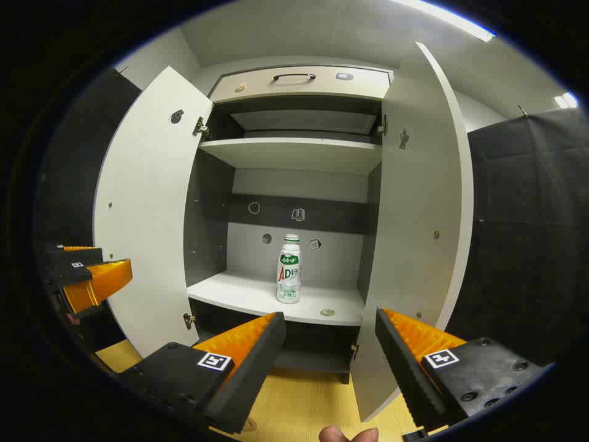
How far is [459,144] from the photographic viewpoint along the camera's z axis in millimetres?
119

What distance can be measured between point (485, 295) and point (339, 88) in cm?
116.4

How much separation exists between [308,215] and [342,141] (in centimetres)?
35.5

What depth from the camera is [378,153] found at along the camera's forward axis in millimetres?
424

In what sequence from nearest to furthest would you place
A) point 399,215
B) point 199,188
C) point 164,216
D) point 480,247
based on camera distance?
point 399,215 → point 164,216 → point 199,188 → point 480,247

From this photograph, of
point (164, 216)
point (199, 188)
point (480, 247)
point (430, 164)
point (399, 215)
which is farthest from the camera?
point (480, 247)

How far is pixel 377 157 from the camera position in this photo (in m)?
0.456

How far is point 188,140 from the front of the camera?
404 mm

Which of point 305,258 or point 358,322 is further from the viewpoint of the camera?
point 305,258

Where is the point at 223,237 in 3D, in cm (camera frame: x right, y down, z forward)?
(-27.3, 6.8, 71.8)

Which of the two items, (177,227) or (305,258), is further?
(305,258)

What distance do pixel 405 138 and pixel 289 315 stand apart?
0.481 meters

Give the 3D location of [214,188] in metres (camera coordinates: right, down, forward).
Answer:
(-0.267, -0.122, 0.605)

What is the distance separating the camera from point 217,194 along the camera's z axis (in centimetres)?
63.7

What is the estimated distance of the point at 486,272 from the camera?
1.903ft

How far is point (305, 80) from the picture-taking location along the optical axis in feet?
1.336

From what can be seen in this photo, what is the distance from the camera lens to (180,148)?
0.382m

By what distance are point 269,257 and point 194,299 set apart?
1.104ft

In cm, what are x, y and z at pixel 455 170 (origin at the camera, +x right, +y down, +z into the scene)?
(14.2, -5.4, 12.8)

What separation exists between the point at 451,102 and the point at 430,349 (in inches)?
9.72

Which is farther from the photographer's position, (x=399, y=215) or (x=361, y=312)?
(x=361, y=312)

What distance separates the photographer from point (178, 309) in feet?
1.331

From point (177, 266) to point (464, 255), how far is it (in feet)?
1.804
